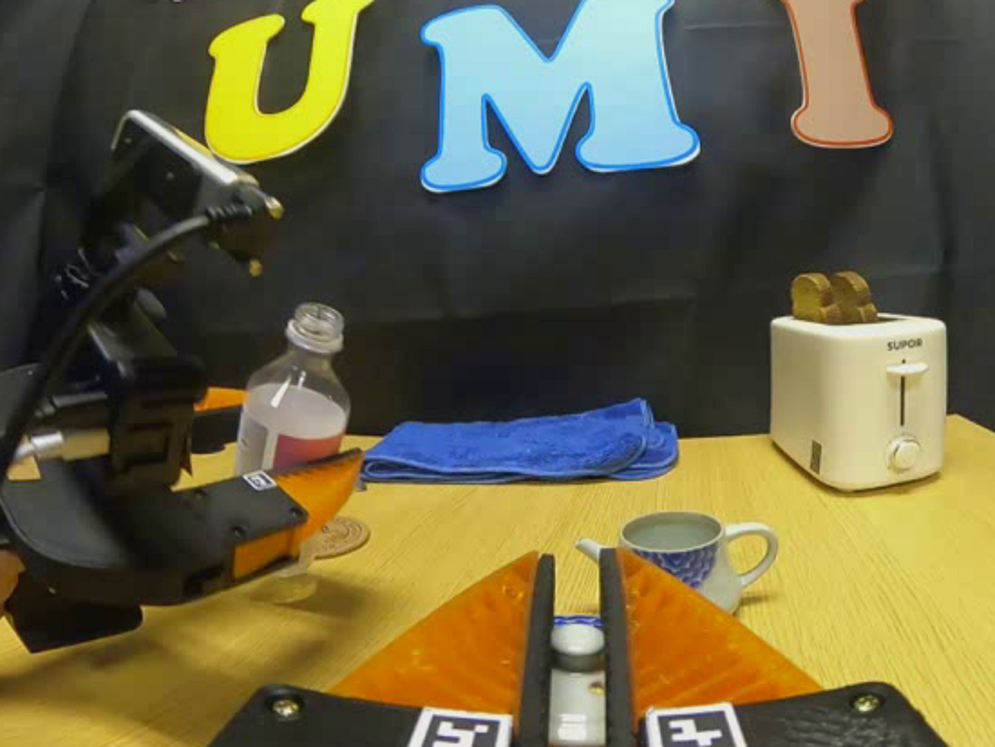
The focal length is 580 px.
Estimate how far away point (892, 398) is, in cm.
41.7
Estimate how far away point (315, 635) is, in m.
0.268
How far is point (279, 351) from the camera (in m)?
0.740
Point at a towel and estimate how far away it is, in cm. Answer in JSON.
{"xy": [605, 444], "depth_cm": 57.1}
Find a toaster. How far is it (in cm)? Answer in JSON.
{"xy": [852, 371], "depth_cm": 42.9}
